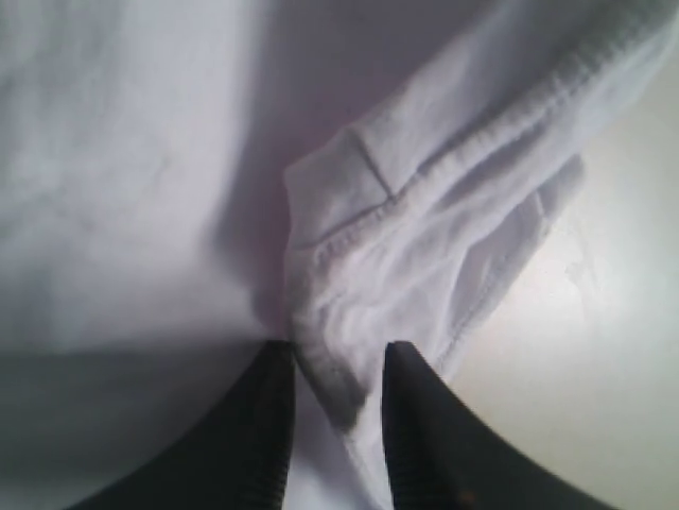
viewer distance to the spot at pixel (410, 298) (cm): 16.3
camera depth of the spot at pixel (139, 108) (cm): 12.0
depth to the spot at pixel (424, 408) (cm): 8.7
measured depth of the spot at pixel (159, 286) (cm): 13.2
